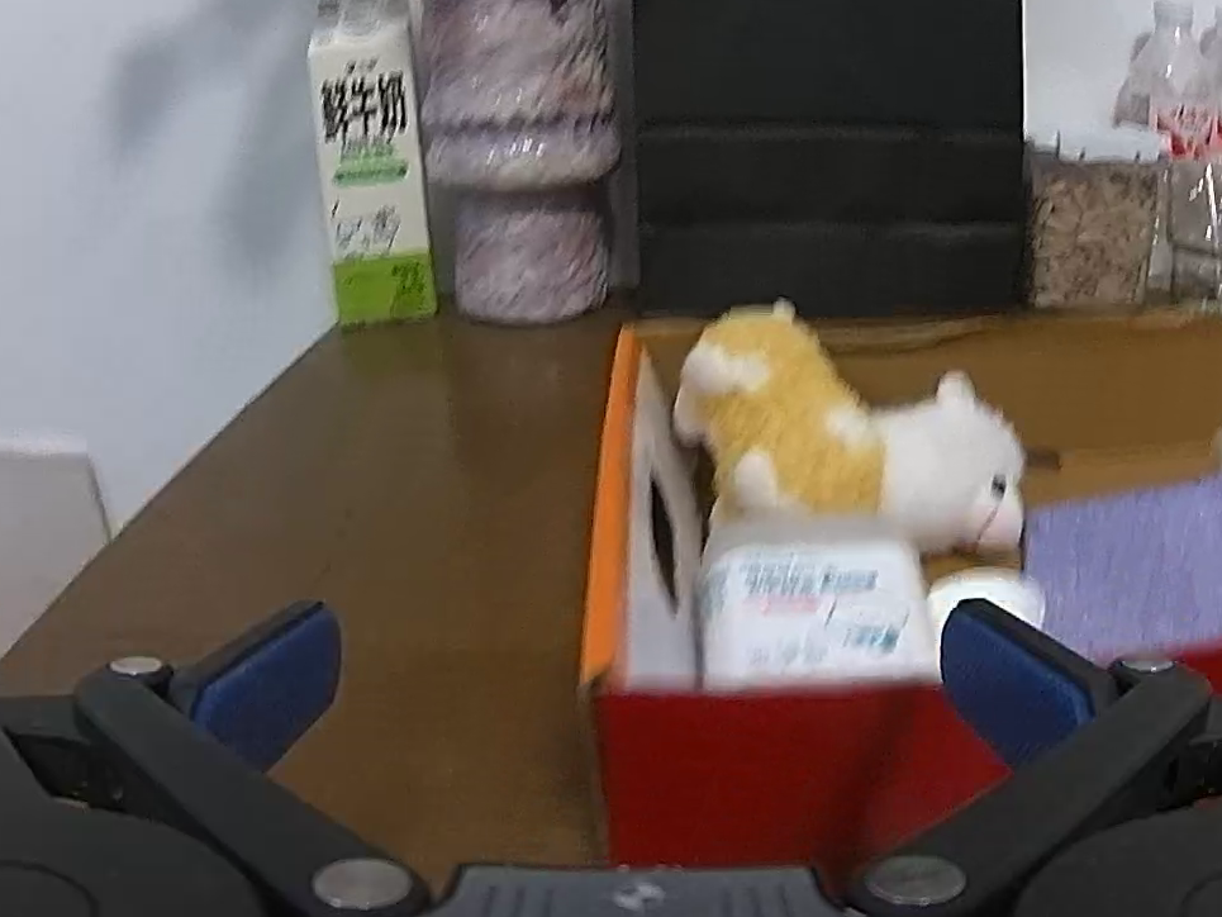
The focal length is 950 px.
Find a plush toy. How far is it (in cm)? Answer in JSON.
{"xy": [779, 421], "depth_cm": 31.9}
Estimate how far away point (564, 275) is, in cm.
63.6
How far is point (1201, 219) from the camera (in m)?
0.579
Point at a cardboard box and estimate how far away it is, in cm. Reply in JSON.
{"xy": [822, 775], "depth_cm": 18.2}
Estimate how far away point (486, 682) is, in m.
0.290
